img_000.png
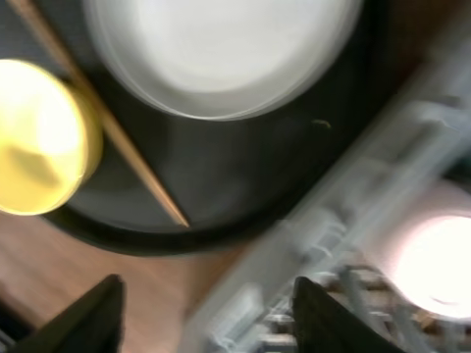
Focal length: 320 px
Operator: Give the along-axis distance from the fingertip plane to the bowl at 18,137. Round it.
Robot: about 21cm
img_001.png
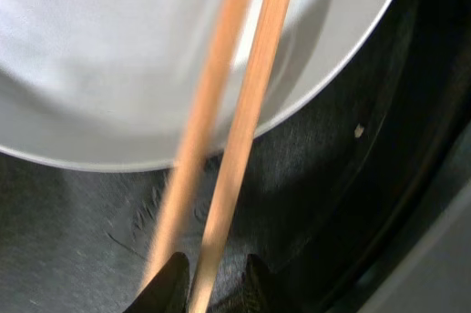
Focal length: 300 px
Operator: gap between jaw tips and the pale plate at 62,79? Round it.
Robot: about 9cm
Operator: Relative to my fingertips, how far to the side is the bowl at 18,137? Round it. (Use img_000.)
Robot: left 18cm
